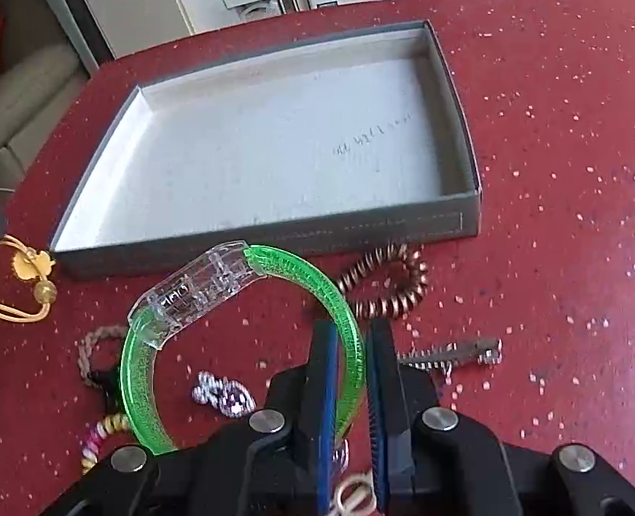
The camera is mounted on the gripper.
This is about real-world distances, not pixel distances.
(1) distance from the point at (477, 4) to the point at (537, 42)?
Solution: 10.5 cm
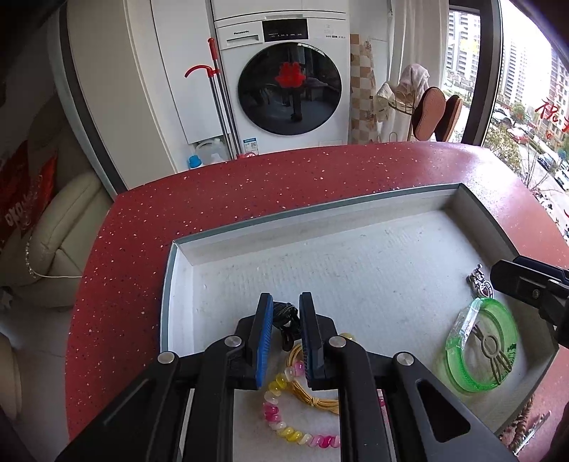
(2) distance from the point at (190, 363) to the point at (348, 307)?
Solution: 11.4 cm
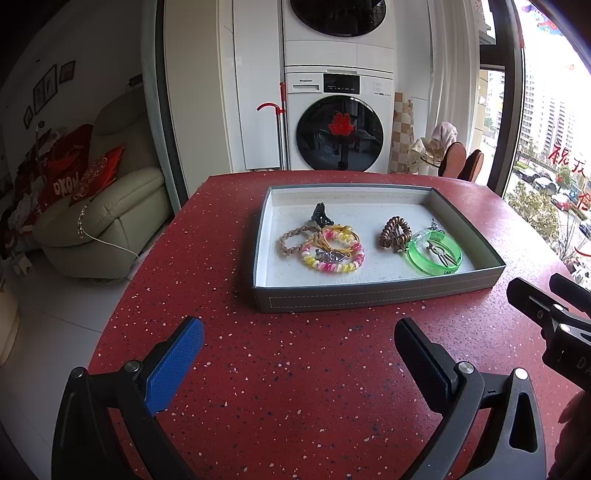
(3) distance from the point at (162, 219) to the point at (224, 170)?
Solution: 45.4 cm
